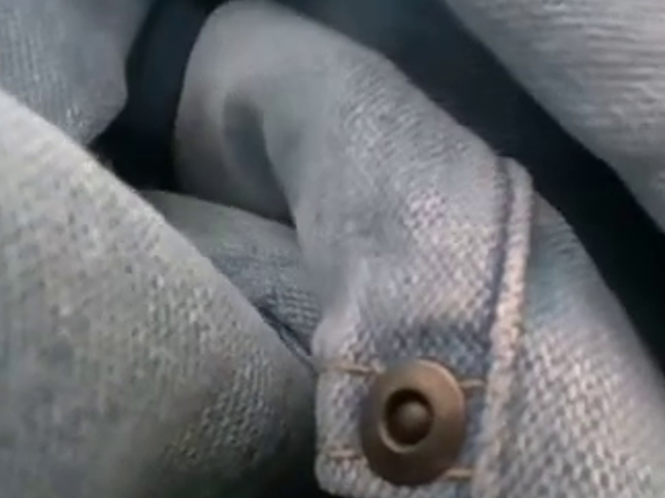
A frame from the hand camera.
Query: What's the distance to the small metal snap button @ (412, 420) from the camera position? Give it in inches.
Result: 2.6
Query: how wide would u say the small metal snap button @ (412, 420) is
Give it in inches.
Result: 0.4
